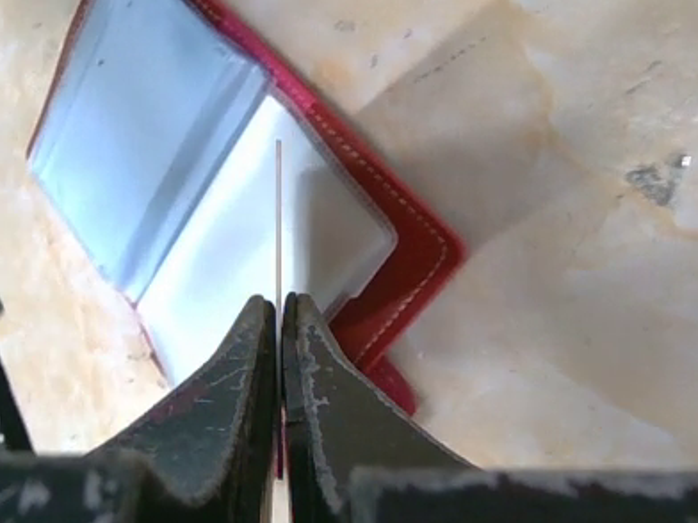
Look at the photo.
Q1. Give me the range from the camera to pixel (8, 239).
1) 30.9 cm 2) 45.9 cm
A1. 1)

Q2. How far is pixel (187, 264) from pixel (401, 31)?
1) 20.4 cm 2) 14.0 cm 3) 9.7 cm
A2. 3)

Q3. Can you estimate how far pixel (369, 144) is from pixel (161, 219)?
1) 3.6 cm 2) 7.6 cm 3) 1.7 cm
A3. 2)

Q4. Pixel (486, 338) — depth?
1) 19.1 cm 2) 9.1 cm
A4. 1)

Q5. Find the real distance, not the image one, between pixel (116, 89) and pixel (8, 239).
1) 7.3 cm 2) 14.3 cm 3) 20.1 cm 4) 10.2 cm
A5. 4)

Q6. Say the depth of pixel (116, 89).
1) 24.6 cm 2) 34.6 cm
A6. 1)

Q7. For pixel (369, 144) and pixel (161, 219), whose distance to the camera is larger?
1) pixel (161, 219) 2) pixel (369, 144)
A7. 1)

